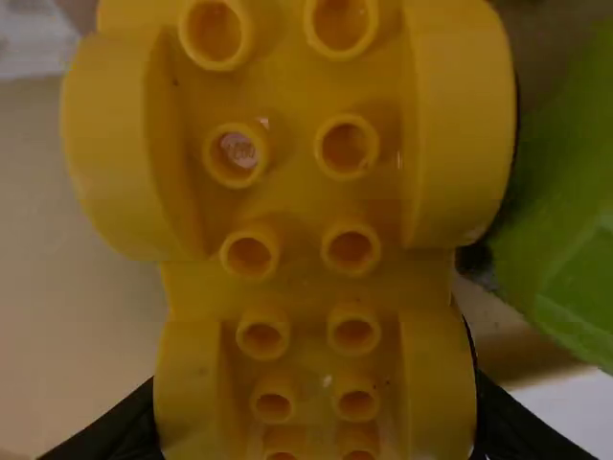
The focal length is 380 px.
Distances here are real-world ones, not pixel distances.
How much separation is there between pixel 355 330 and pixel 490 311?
0.050 metres

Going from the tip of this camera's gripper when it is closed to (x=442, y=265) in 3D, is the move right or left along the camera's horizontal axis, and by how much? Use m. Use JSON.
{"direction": "right", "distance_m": 0.022}

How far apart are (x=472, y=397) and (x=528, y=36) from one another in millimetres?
72

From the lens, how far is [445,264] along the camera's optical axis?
2.62 inches

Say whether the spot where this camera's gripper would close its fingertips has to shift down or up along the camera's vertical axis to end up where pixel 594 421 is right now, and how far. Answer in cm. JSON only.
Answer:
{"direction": "down", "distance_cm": 2.6}

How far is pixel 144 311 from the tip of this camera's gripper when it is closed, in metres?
0.050

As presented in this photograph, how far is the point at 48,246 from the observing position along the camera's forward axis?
95mm

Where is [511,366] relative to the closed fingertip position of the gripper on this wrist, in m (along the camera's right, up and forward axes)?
(0.056, -0.004, 0.011)

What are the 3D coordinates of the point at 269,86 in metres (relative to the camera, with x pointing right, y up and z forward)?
(-0.007, 0.022, 0.056)

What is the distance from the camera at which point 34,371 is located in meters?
0.111

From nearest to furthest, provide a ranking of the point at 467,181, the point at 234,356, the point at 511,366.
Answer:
the point at 467,181 < the point at 234,356 < the point at 511,366

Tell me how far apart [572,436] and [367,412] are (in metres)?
0.096

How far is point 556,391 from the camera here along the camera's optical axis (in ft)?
0.377

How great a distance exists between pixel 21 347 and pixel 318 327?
95 mm

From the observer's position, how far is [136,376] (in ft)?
0.365

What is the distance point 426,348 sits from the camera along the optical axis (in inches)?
2.56

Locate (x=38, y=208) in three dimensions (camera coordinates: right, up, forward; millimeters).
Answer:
(-68, 6, 91)

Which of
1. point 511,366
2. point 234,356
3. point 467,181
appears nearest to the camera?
point 467,181

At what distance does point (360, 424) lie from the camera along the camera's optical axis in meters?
0.077

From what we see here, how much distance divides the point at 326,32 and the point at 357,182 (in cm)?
2.2

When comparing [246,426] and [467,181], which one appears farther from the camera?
[246,426]

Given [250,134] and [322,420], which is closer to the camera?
[250,134]

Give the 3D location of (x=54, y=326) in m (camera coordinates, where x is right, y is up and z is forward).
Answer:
(-0.074, -0.026, 0.105)

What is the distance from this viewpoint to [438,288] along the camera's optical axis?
6.8 cm

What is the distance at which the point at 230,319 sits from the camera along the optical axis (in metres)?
0.070

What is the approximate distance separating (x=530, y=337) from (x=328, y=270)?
71mm

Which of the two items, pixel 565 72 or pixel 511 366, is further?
pixel 511 366
